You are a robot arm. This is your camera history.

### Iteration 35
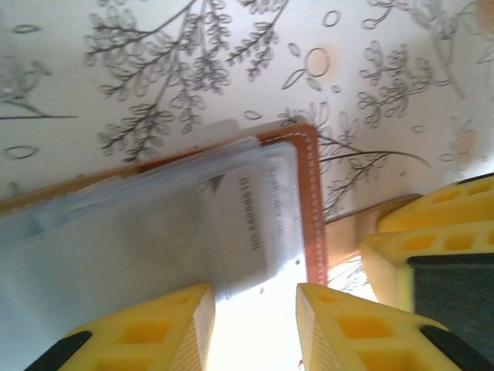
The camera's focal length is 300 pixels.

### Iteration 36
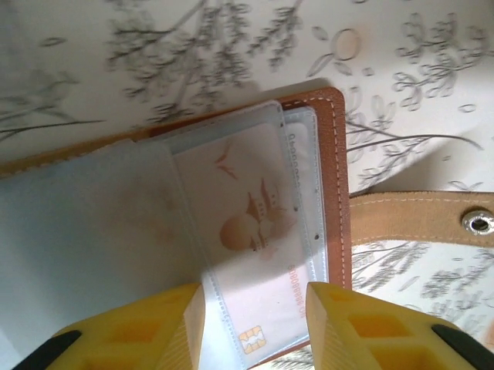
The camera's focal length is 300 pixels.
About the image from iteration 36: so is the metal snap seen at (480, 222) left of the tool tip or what no
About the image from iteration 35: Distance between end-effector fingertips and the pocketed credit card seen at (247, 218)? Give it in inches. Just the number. 1.0
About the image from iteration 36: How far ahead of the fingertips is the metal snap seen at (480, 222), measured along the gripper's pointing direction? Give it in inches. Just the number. 0.9
